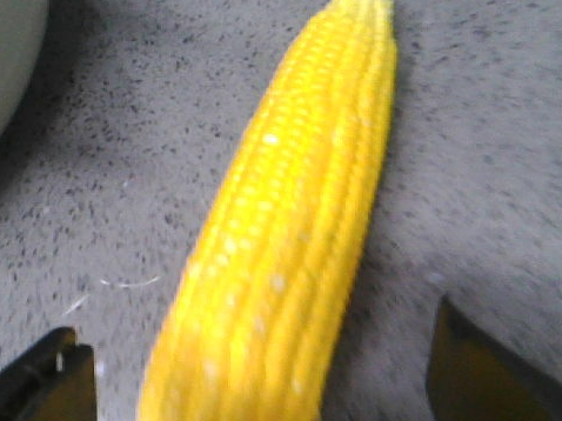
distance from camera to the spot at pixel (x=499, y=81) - 229 mm
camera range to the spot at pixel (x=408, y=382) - 193 mm
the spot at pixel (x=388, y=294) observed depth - 203 mm
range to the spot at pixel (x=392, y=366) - 195 mm
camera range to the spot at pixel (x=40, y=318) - 207 mm
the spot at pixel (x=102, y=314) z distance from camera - 206 mm
